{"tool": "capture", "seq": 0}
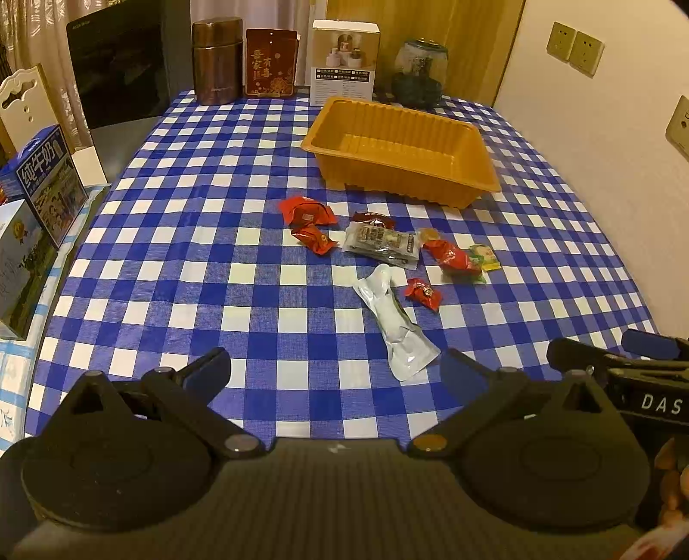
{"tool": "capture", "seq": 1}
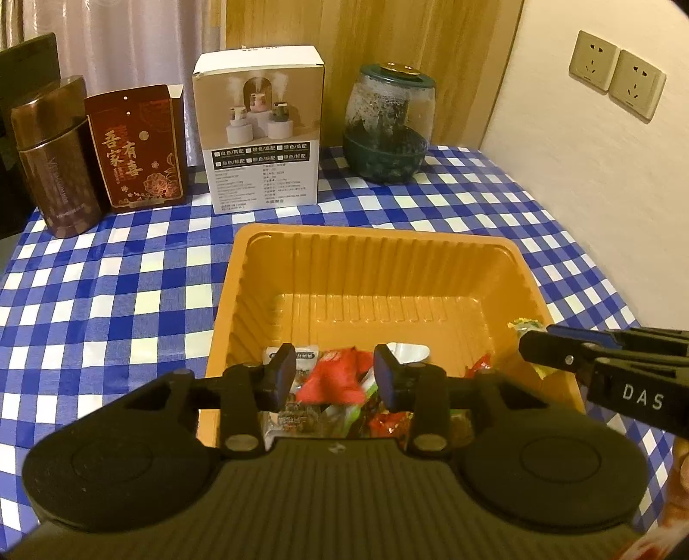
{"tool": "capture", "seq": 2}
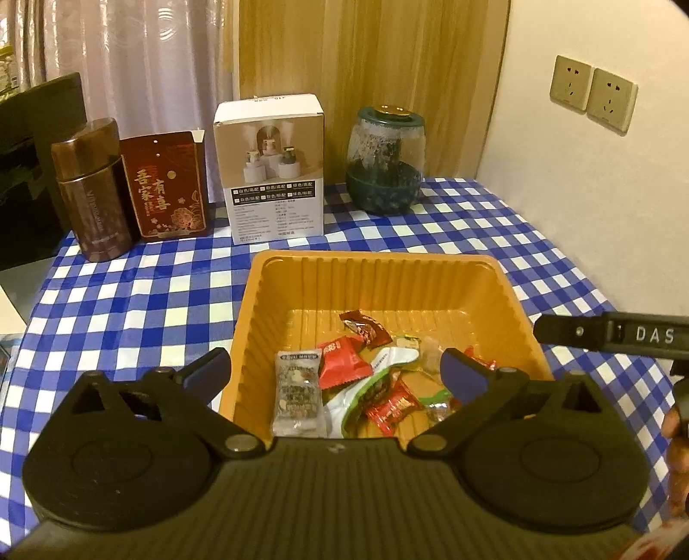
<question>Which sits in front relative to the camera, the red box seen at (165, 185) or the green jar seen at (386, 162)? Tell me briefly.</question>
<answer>The red box.</answer>
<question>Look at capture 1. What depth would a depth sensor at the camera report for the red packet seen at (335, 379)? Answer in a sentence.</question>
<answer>I'd estimate 21.9 cm.</answer>
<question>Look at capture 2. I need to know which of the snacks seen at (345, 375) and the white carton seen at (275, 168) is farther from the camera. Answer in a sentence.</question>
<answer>My answer is the white carton.</answer>
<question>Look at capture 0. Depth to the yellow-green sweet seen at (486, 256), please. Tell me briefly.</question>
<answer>Estimated at 37.3 cm.</answer>
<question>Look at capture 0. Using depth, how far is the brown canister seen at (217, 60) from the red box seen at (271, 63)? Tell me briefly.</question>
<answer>11.7 cm</answer>
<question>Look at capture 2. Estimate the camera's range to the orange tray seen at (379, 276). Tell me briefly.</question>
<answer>Around 34.7 cm.</answer>
